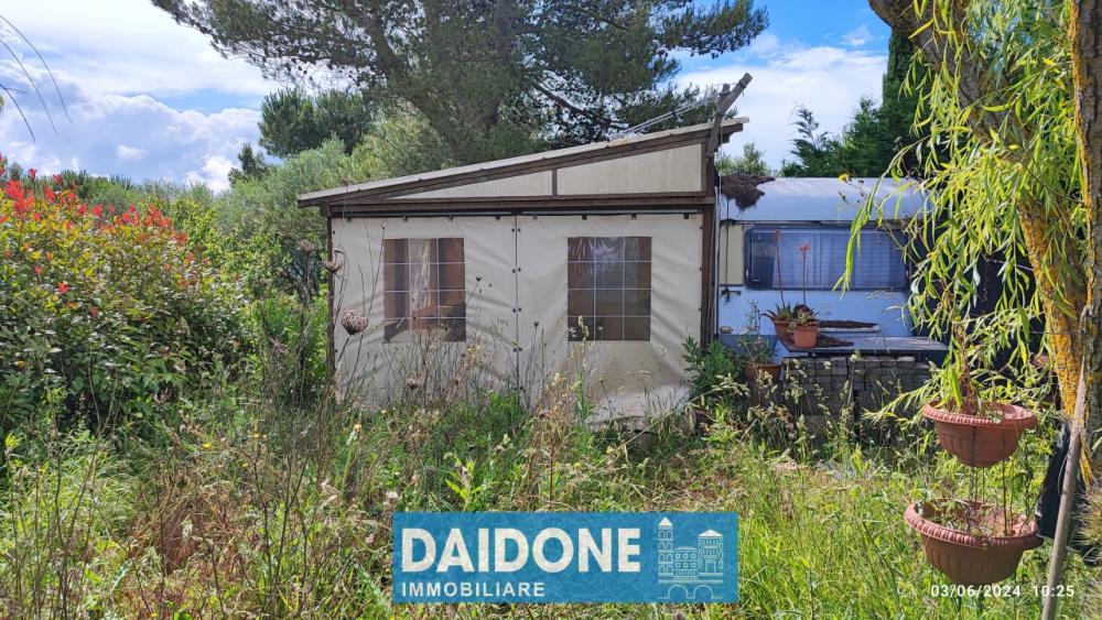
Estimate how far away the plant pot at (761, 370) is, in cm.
700.4
